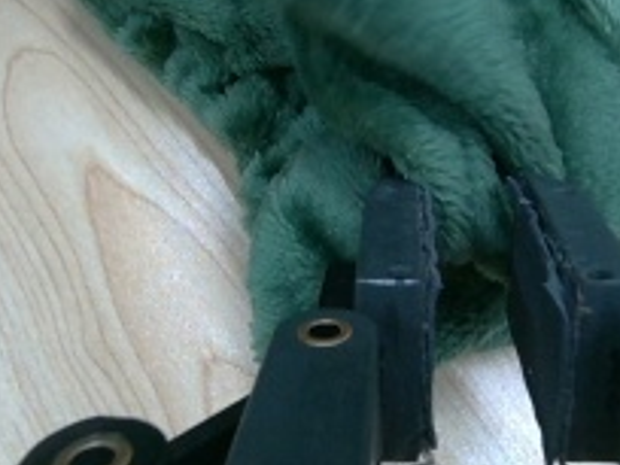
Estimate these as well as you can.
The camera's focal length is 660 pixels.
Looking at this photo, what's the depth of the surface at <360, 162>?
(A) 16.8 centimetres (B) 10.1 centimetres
B
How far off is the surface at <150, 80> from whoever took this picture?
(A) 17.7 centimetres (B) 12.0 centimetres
A
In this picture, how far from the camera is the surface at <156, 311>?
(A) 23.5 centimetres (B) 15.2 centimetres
B
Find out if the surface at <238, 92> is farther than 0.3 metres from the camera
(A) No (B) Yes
A
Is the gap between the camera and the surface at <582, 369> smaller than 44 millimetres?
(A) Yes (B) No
B
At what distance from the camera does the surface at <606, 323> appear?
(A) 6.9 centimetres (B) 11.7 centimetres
A
